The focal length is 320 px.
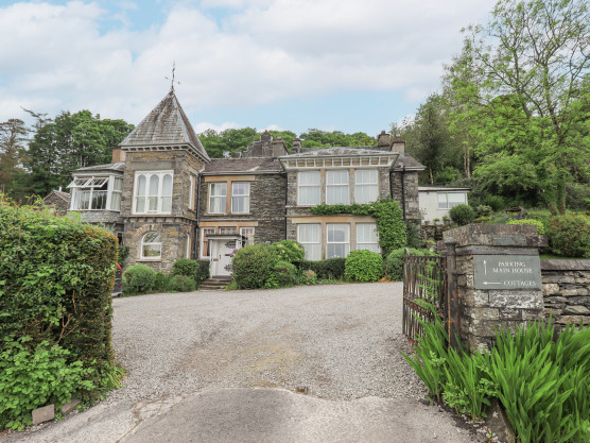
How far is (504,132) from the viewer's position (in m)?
16.8

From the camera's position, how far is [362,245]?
16.3 meters

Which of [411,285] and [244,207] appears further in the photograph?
[244,207]

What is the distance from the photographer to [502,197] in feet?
83.9

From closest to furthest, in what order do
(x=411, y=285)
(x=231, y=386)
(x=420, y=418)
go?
1. (x=420, y=418)
2. (x=231, y=386)
3. (x=411, y=285)

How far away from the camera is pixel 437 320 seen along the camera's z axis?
416 cm

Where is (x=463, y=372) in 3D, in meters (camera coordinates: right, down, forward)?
(1.78, 1.60, 3.39)

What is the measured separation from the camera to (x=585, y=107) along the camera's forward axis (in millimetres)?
15396

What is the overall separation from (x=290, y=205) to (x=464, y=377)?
13966mm

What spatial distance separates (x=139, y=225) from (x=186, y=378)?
566 inches

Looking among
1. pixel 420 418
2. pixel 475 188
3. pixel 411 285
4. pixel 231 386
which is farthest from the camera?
pixel 475 188

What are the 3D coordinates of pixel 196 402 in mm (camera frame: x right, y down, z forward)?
(-1137, 2086, 3669)

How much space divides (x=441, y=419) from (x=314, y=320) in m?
4.06

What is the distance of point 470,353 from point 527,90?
18321 millimetres

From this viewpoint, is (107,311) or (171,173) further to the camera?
(171,173)

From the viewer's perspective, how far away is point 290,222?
16795 mm

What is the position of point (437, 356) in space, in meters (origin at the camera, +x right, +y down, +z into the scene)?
(1.72, 1.62, 3.85)

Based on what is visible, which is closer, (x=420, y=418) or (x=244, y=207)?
(x=420, y=418)

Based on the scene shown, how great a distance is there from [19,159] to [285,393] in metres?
41.3

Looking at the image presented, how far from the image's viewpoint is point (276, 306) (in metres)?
8.82

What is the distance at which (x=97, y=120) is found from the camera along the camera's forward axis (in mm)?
38511

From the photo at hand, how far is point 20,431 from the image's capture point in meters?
3.33

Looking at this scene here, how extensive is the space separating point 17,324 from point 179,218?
45.1 ft
